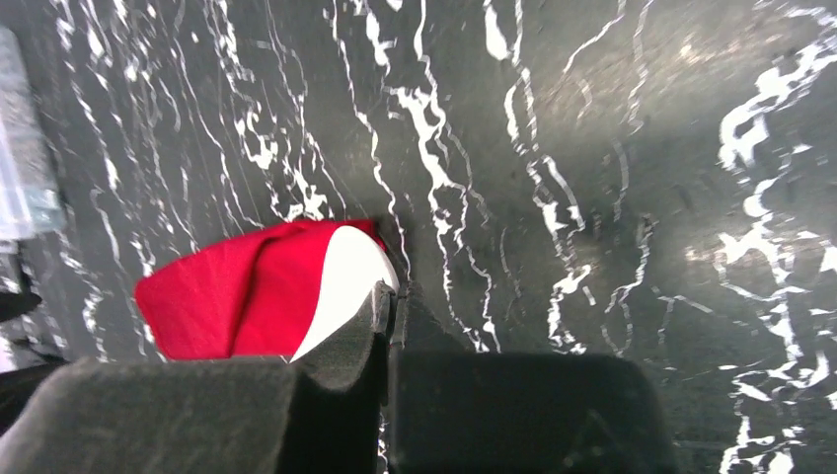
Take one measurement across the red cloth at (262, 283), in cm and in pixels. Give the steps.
Real size ≈ 9.7 cm
Endpoints: (248, 234), (283, 355)
Apparent size = sqrt((283 - 248)^2 + (355 - 234)^2) = 126 px
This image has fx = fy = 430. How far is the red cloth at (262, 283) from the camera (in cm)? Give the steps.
Depth = focal length * real size / apparent size = 430 * 9.7 / 126 = 33.1 cm
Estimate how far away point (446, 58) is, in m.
0.238
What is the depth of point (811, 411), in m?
0.204
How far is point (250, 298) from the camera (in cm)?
32.3
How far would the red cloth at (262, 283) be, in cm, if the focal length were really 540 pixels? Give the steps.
Depth = focal length * real size / apparent size = 540 * 9.7 / 126 = 41.6 cm
